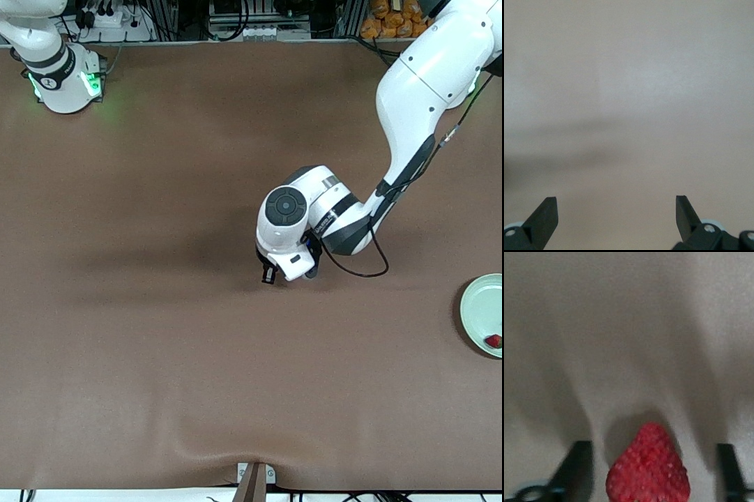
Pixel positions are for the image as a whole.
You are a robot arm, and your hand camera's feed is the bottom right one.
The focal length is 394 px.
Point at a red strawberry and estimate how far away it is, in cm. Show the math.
Location: (647, 479)
Edge pixels: (608, 471), (688, 478)
Size in the image = √((688 − 608)² + (478 − 471)²) = 80 px
Real size ≈ 2.9 cm
Depth = focal length × real size ÷ size in the image = 394 × 2.9 ÷ 80 = 14.3 cm
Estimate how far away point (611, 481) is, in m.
0.14
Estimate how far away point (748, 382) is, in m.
0.15
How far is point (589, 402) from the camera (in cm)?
15.5
